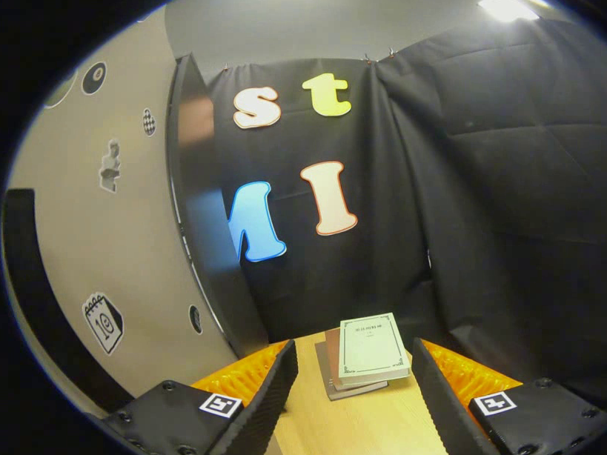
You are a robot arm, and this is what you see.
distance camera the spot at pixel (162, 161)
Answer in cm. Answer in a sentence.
From the viewpoint of this photo, the spot at pixel (162, 161) is 28.9 cm away.

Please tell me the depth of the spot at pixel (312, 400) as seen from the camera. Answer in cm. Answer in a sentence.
The estimated depth of the spot at pixel (312, 400) from the camera is 46.3 cm.

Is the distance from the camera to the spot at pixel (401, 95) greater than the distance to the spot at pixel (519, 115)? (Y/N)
Y.

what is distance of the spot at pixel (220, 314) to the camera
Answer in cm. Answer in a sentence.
From the viewpoint of this photo, the spot at pixel (220, 314) is 35.0 cm away.

